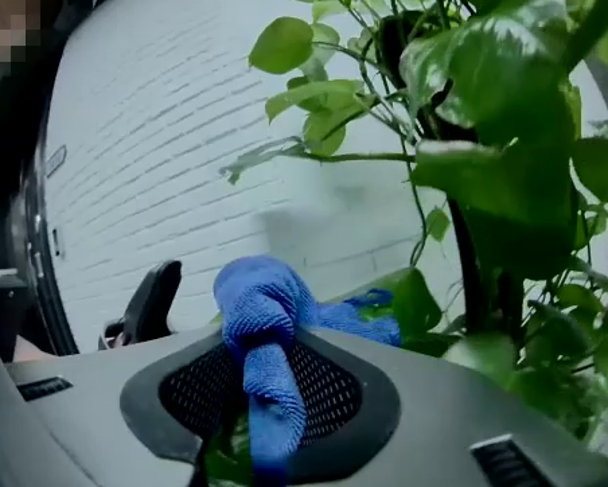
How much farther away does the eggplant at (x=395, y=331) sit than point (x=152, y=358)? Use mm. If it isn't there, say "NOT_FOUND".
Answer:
NOT_FOUND
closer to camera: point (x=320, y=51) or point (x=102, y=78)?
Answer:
Point (x=320, y=51)
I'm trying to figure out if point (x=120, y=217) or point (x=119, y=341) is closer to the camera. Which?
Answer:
Point (x=119, y=341)
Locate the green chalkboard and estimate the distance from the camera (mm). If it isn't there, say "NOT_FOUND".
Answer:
NOT_FOUND
